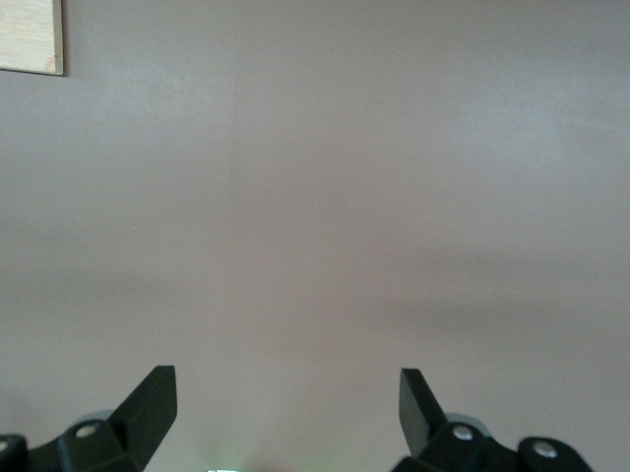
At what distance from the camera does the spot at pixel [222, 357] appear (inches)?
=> Depth: 24.0 in.
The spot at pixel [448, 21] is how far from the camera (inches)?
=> The camera is 19.7 in from the spot at pixel [448, 21].
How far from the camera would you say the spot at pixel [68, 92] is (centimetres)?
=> Looks like 52.2 cm.
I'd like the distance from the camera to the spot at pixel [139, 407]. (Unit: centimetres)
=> Approximately 11.8 cm.
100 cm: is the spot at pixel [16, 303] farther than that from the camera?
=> No.
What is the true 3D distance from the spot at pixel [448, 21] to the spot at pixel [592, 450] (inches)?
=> 28.6 in
